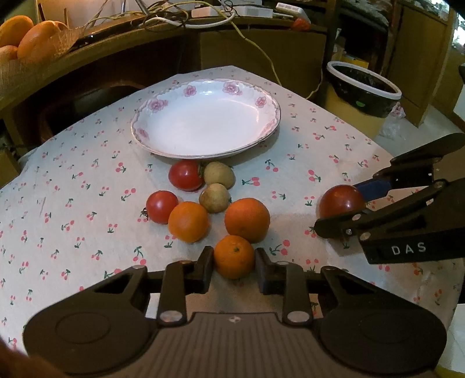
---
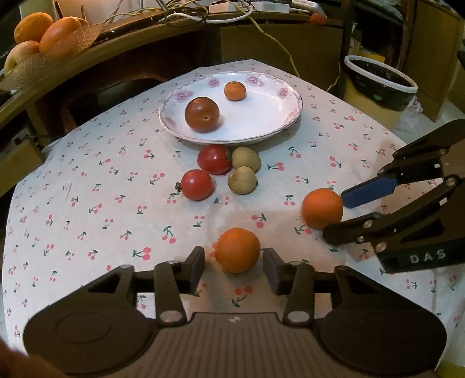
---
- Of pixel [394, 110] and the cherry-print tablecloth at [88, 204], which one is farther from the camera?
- Pixel [394, 110]
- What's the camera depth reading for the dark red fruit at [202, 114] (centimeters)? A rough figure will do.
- About 23 centimetres
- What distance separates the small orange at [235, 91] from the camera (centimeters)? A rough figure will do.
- About 28 centimetres
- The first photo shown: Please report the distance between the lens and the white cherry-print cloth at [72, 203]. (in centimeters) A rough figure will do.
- About 20 centimetres
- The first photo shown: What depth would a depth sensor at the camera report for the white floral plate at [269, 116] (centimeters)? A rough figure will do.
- About 25 centimetres
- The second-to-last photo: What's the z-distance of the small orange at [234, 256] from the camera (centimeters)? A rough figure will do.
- About 14 centimetres
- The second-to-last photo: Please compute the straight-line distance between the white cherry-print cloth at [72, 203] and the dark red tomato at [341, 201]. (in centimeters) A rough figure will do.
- About 27 centimetres
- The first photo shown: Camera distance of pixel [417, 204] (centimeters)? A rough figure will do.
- About 9 centimetres
